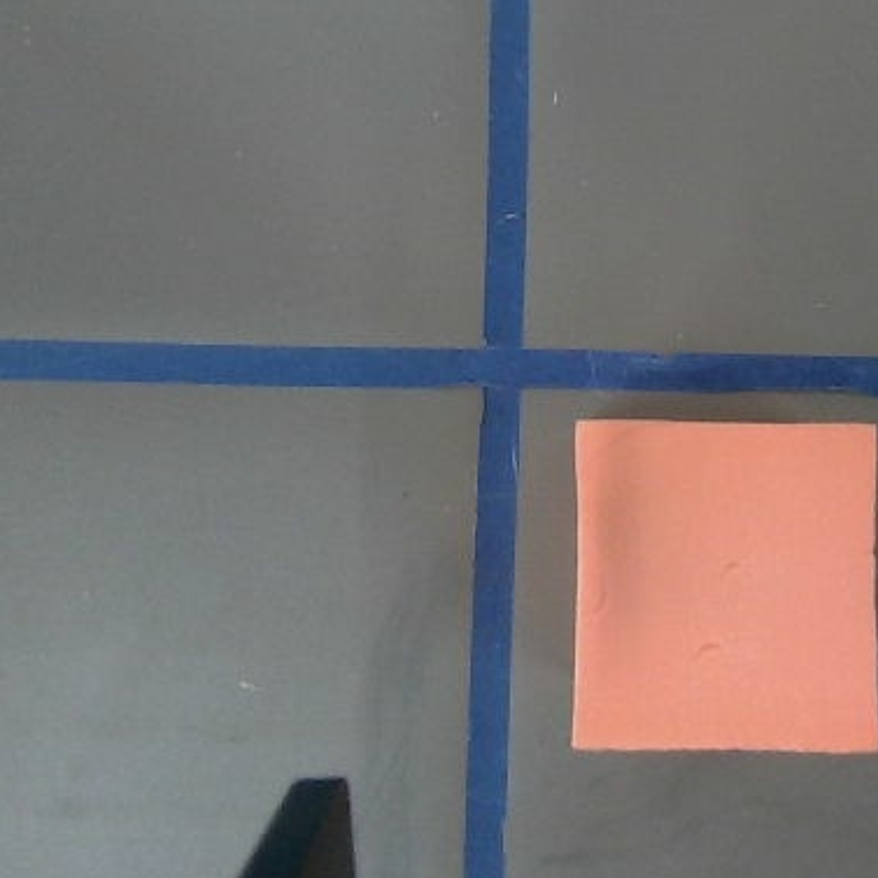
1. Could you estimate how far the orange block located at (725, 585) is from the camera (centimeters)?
Close to 20.5 cm.
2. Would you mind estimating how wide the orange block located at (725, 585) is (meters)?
Maybe 0.057 m.
